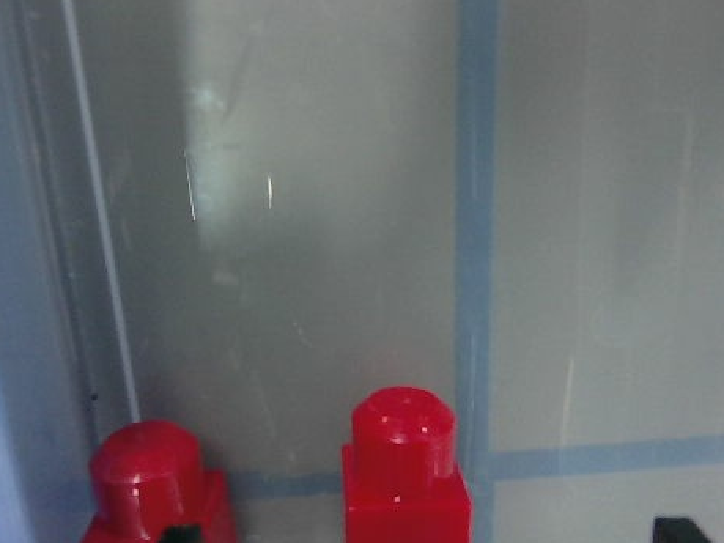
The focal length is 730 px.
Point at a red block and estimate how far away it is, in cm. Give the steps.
Position in the image: (410, 509)
Edges: (345, 512), (471, 508)
Apparent span = √((471 - 345)² + (512 - 508)²) = 126 px
Real span ≈ 3.1 cm
Depth = focal length · real span / apparent span = 730 · 3.1 / 126 = 18.0 cm
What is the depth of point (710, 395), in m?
0.217
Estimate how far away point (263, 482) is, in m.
0.212
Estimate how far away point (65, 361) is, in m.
0.188
